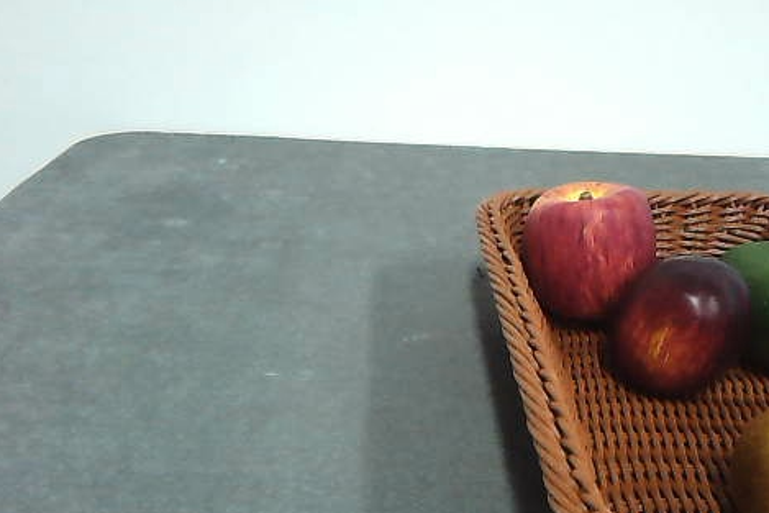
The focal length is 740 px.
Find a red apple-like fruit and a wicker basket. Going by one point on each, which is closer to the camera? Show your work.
Red apple-like fruit: pixel (587, 245), depth ≈ 36.5 cm
Wicker basket: pixel (635, 464), depth ≈ 31.0 cm
Compare the depths: 31.0 < 36.5
Closer to the camera: wicker basket
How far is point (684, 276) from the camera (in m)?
0.332
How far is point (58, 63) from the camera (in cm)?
63.6
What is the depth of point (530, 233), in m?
0.388
